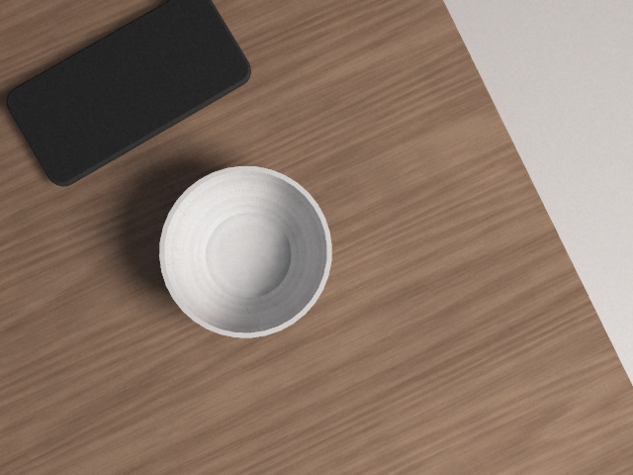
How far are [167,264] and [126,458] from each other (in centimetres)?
12.9

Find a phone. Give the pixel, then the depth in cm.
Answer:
(128, 88), 60.7 cm

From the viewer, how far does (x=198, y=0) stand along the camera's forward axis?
2.011ft

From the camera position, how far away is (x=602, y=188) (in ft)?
5.188

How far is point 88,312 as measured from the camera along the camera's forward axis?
60.2 centimetres

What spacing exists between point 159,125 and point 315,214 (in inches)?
4.69

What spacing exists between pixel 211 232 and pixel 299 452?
151 millimetres

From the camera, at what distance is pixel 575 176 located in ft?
5.189

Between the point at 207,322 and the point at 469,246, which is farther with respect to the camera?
the point at 469,246

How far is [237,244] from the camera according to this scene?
0.605 m

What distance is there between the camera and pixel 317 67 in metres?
0.620

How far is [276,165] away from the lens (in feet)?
2.014

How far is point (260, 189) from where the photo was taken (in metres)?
0.593

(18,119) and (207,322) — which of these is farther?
(18,119)

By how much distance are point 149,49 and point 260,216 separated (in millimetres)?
129

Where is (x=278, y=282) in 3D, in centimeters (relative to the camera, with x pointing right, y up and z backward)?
(-2.4, -2.9, -60.3)

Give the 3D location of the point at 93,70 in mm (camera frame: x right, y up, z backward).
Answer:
(-144, 107, -607)

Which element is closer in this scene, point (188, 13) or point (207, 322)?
point (207, 322)
